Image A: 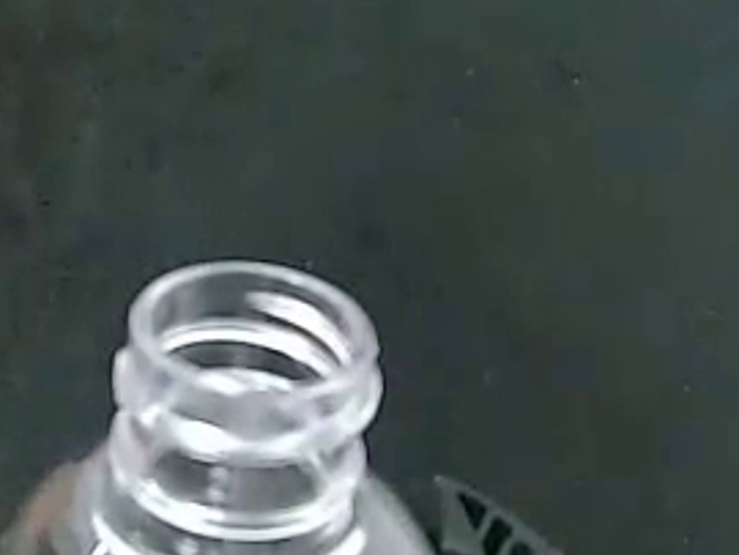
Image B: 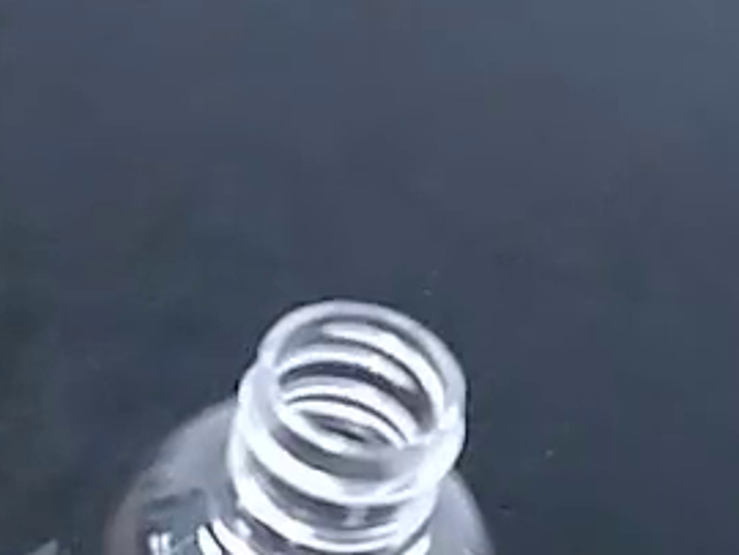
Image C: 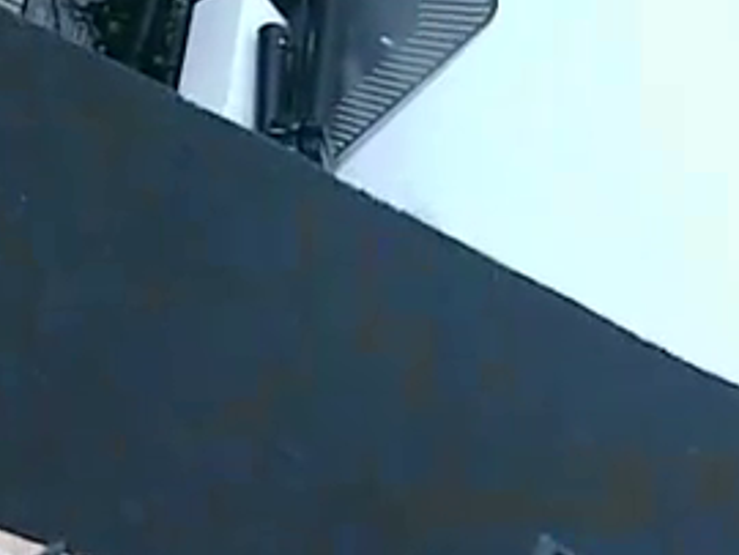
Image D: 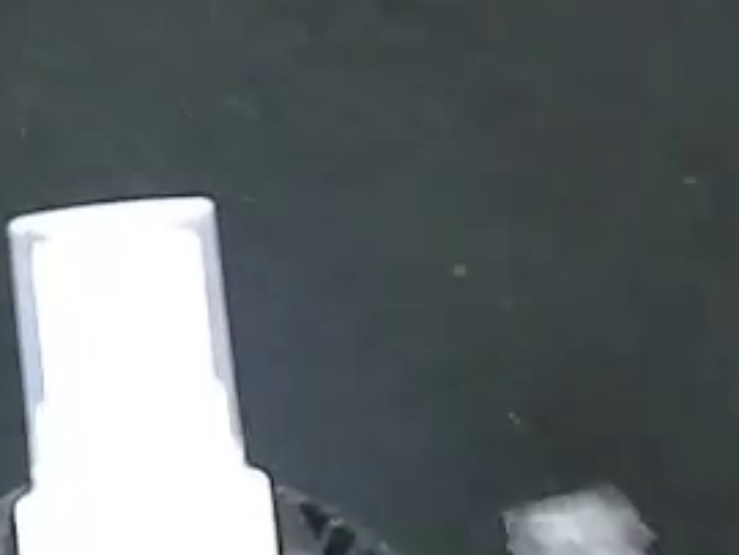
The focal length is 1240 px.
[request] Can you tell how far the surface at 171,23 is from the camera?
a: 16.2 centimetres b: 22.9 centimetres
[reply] b
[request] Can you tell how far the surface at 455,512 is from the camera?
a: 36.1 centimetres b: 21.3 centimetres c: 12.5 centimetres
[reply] b
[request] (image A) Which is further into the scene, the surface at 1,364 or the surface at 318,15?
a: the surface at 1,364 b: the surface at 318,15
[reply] b
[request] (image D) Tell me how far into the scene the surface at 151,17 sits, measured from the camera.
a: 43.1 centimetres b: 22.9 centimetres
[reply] b
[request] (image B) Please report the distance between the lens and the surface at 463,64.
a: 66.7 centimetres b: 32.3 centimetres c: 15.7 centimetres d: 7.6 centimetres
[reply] b
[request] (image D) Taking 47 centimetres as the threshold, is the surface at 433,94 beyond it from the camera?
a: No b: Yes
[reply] a
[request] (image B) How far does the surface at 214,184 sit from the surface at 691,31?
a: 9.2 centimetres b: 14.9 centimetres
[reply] b
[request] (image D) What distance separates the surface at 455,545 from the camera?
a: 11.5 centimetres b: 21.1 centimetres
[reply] b
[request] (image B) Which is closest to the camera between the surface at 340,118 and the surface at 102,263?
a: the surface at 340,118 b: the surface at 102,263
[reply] b
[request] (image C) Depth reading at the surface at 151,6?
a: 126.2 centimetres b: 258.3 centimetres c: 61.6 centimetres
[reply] c
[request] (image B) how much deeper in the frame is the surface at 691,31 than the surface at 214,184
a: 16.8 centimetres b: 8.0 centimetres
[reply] b
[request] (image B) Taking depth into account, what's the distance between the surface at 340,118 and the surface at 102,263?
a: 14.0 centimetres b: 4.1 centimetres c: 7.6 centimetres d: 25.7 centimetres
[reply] c
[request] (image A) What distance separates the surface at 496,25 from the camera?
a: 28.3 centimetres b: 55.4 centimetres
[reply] a
